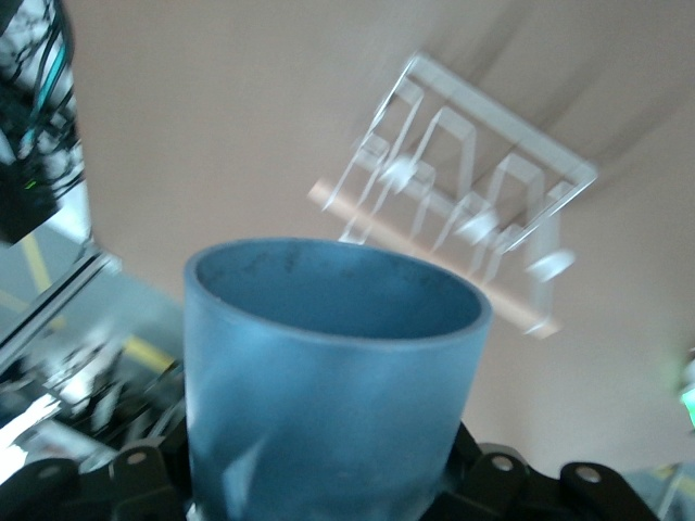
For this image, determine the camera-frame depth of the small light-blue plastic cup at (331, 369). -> Approx. 9.2 centimeters
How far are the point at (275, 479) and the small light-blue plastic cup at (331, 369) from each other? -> Approx. 3.7 centimeters
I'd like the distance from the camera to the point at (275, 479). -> Approx. 10.5 centimeters
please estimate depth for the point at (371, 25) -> Approx. 41.5 centimeters
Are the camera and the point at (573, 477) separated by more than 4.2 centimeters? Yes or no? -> Yes
